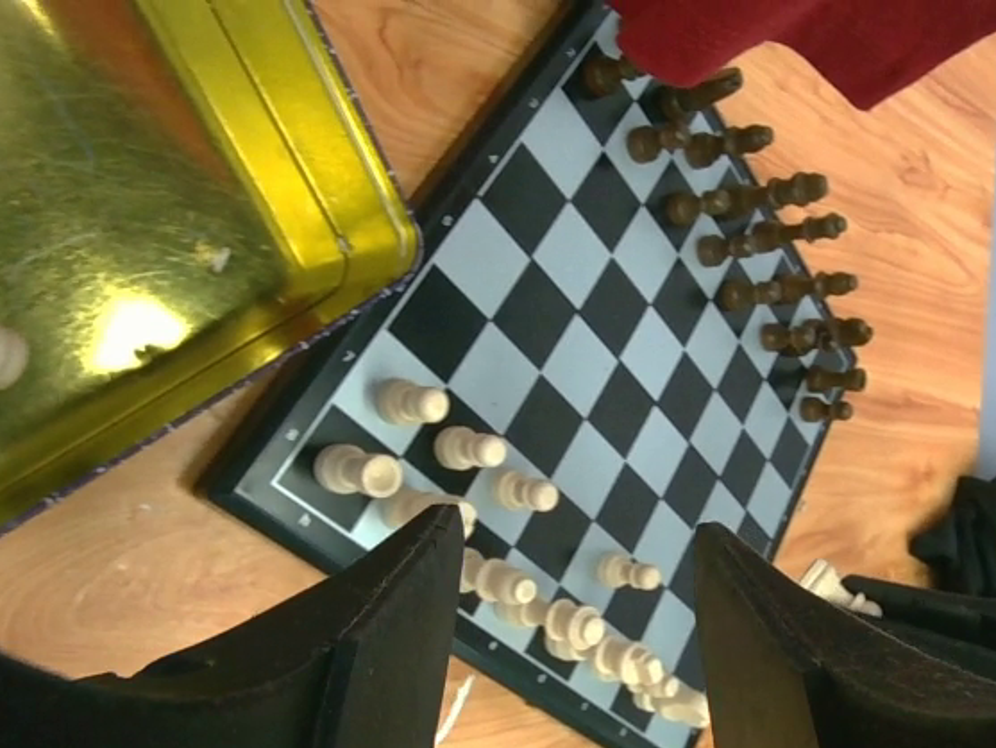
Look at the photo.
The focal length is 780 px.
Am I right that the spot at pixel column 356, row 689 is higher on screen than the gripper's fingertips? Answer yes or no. no
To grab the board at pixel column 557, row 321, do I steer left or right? left
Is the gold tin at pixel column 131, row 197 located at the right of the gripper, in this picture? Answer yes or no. no
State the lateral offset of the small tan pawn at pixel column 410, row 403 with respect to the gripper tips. left 5.6 cm
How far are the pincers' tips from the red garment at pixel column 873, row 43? 19.0 cm
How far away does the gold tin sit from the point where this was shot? 21.9 cm
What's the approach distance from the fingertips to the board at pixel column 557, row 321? 15.8 cm
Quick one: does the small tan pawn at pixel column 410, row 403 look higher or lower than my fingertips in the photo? higher
